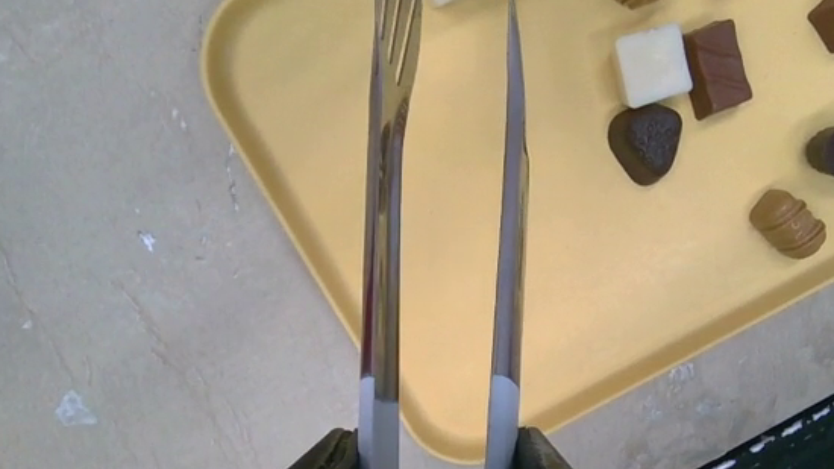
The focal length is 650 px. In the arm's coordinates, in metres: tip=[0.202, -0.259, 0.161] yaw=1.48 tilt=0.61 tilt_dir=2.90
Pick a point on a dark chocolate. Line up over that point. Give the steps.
Dark chocolate: pixel (645, 131)
Where the gripper would land: (420, 313)
Offset right in the image ≈ 0.091 m
Offset up in the image ≈ 0.078 m
Image right, in the arm's axes = (cos(yaw), sin(yaw)) = (cos(1.48), sin(1.48)) = (0.091, 0.996)
Image up, in the arm's axes = (-sin(yaw), cos(yaw)) = (-0.996, 0.091)
Move = offset right · image right + offset up · image up = 0.091 · (0.091, 0.996) + 0.078 · (-0.996, 0.091) = (-0.069, 0.098) m
New position = tip + move = (0.202, -0.259) + (-0.069, 0.098) = (0.133, -0.161) m
Distance to move = √((-0.069)² + 0.098²) = 0.120 m
Lined up before moving (within 0.02 m)? 0.120 ≥ 0.02, so no
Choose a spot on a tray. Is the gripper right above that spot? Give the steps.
Tray: pixel (658, 275)
Where the gripper would land: (420, 313)
Offset right in the image ≈ 0.109 m
Offset up in the image ≈ 0.016 m
Image right, in the arm's axes = (cos(yaw), sin(yaw)) = (cos(1.48), sin(1.48)) = (0.091, 0.996)
Image up, in the arm's axes = (-sin(yaw), cos(yaw)) = (-0.996, 0.091)
Move = offset right · image right + offset up · image up = 0.109 · (0.091, 0.996) + 0.016 · (-0.996, 0.091) = (-0.006, 0.110) m
New position = tip + move = (0.202, -0.259) + (-0.006, 0.110) = (0.196, -0.149) m
Distance to move = √((-0.006)² + 0.110²) = 0.110 m
Lined up (within 0.02 m)? 0.110 ≥ 0.02, so no
